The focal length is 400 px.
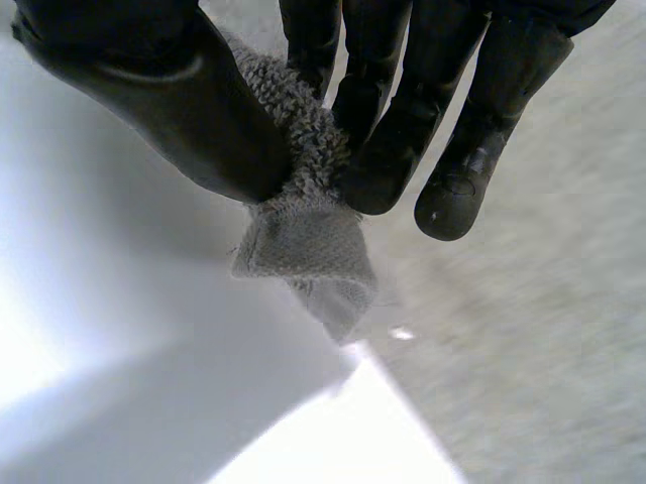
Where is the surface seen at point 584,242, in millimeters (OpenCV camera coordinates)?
(326, 5, 484)

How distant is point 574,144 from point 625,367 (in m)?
0.276

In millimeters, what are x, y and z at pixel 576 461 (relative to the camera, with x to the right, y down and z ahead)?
(323, 280, 494)

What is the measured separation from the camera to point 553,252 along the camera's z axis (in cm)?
49.7

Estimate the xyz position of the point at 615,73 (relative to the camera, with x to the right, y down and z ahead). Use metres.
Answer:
(0.350, -0.196, 0.467)

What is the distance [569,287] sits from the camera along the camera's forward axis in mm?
491

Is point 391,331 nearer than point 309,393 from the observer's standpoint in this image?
No

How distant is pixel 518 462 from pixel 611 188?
369 millimetres

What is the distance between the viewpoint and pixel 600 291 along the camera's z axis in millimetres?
479

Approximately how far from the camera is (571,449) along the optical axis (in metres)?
0.496

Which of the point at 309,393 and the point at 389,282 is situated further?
the point at 389,282

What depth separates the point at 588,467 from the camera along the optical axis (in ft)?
1.604

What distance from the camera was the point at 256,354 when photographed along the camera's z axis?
0.411 metres

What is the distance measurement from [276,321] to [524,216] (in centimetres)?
34.1

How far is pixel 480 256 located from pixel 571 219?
0.116 meters

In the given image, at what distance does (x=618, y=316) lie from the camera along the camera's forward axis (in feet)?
1.552

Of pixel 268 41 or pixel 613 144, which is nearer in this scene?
pixel 613 144

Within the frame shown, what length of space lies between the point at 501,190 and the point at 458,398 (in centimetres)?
28.9

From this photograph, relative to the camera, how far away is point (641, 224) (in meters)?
0.461

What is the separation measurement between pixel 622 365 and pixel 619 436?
0.283 ft

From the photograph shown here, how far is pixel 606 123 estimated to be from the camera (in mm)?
471
